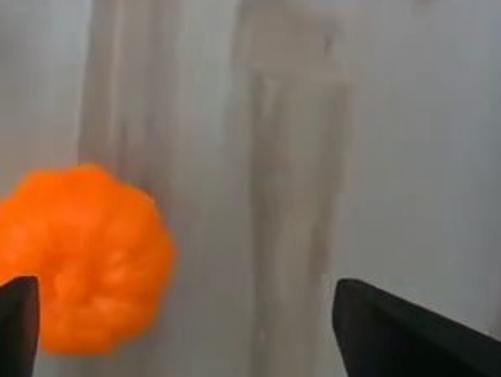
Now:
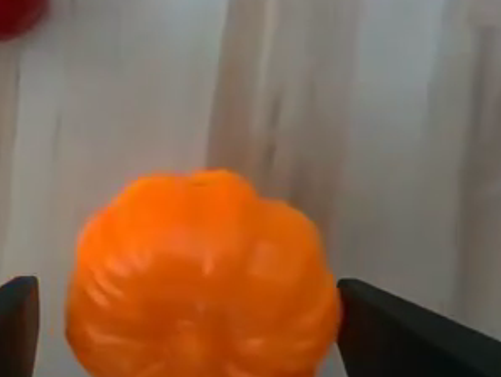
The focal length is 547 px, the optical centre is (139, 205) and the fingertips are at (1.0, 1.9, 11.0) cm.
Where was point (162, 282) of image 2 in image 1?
[53, 239]
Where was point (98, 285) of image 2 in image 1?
[8, 246]
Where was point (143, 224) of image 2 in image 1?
[36, 204]
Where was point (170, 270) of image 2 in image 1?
[58, 231]
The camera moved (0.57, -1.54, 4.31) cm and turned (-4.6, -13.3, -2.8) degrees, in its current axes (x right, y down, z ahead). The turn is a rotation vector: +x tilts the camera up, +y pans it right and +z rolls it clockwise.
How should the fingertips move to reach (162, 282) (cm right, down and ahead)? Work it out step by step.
Same point in image 1: (53, 239)
Lens distortion: small
Without the rotation = (53, 239) rotated by (4.6, 13.3, 2.8) degrees = (180, 194)
Parallax in y = 194 - 282 = -88 px
Pixels from centre = 194 - 205 = -11 px
Depth = (focal length × move down - pixels from centre × move ahead) / parallax = (547 × (-1.54) - (-11) × 4.31) / (-88) = (-842.38 - (-47.41)) / (-88) = -794.97 / (-88) = 9.0 cm
Right of the camera = (x - centre x) × depth / focal length = (162 - 139) × 9.0 / 547 = 0.4 cm
Down from the camera = (y - centre y) × depth / focal length = (282 - 205) × 9.0 / 547 = 1.3 cm
Offset = (right, down, depth) - fingertips = (0.4, 1.3, 9.0) - (1.0, 1.9, 11.0) = (-0.6, -0.6, -2.0) cm
Between the fingers? maybe
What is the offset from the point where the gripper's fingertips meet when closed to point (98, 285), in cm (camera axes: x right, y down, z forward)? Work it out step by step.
Same point in image 1: (8, 246)
Lens distortion: small
Without the rotation = (8, 246) rotated by (4.6, 13.3, 2.8) degrees = (137, 198)
Parallax in y = 198 - 285 = -87 px
Pixels from centre = 198 - 205 = -7 px
Depth = (focal length × move down - pixels from centre × move ahead) / parallax = (547 × (-1.54) - (-7) × 4.31) / (-87) = (-842.38 - (-30.17)) / (-87) = -812.21 / (-87) = 9.3 cm
Right of the camera = (x - centre x) × depth / focal length = (98 - 139) × 9.3 / 547 = -0.7 cm
Down from the camera = (y - centre y) × depth / focal length = (285 - 205) × 9.3 / 547 = 1.4 cm
Offset = (right, down, depth) - fingertips = (-0.7, 1.4, 9.3) - (1.0, 1.9, 11.0) = (-1.7, -0.5, -1.7) cm
Between the fingers? maybe
